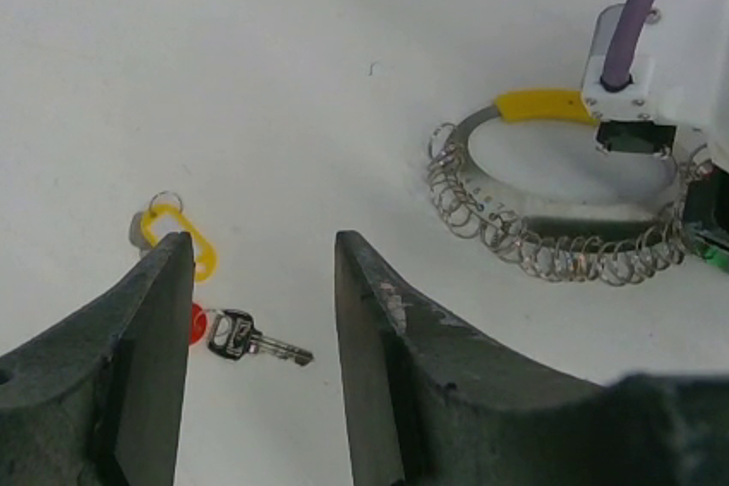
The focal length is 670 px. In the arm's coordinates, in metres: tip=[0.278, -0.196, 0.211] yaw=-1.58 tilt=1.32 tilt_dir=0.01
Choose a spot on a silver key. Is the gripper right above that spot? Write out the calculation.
Silver key: pixel (235, 339)
Spot straight below the gripper: (292, 371)
Gap right in the picture ≈ -0.027 m
Gap up in the picture ≈ 0.015 m
Picture right, in the arm's axes = (cos(yaw), sin(yaw)) = (cos(-1.58), sin(-1.58)) = (-0.009, -1.000)
Picture up, in the arm's axes = (-sin(yaw), cos(yaw)) = (1.000, -0.009)
Move = gap right × picture right + gap up × picture up = -0.027 × (-0.009, -1.000) + 0.015 × (1.000, -0.009) = (0.015, 0.027) m
Goal = tip + move = (0.278, -0.196) + (0.015, 0.027) = (0.293, -0.169) m
Length of the move = √(0.015² + 0.027²) = 0.031 m
Lined up (within 0.02 m)? 0.031 ≥ 0.02, so no
